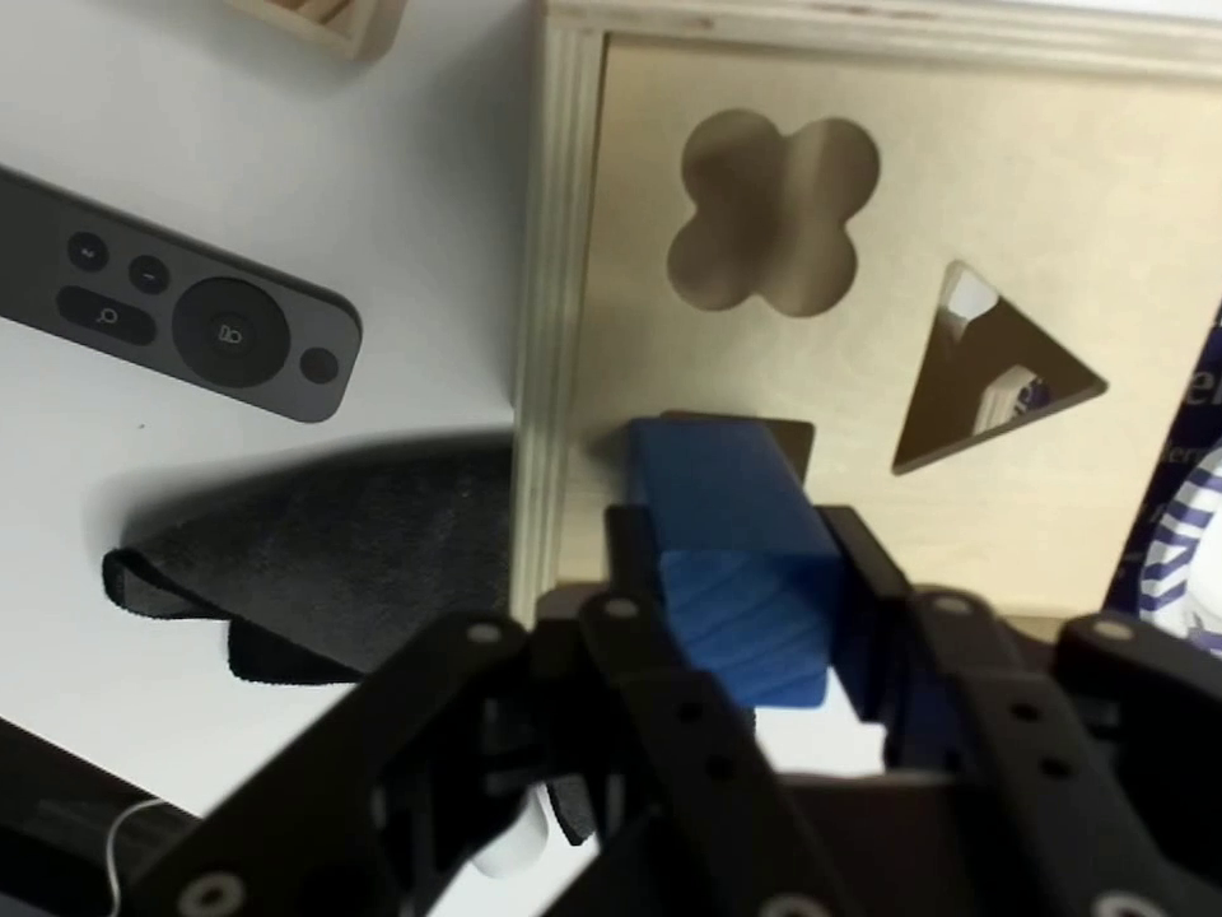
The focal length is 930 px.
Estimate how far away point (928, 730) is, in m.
0.11
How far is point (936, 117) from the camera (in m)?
0.18
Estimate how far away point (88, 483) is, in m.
0.35
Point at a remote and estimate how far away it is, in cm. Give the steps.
Pixel: (7, 241)
Edge pixels: (112, 355), (159, 227)
Apparent size = sqrt((159 - 112)^2 + (355 - 227)^2) = 136 px
Actual size ≈ 4.8 cm
Distance from the camera = focal length * actual size / apparent size = 930 * 4.8 / 136 = 32.8 cm
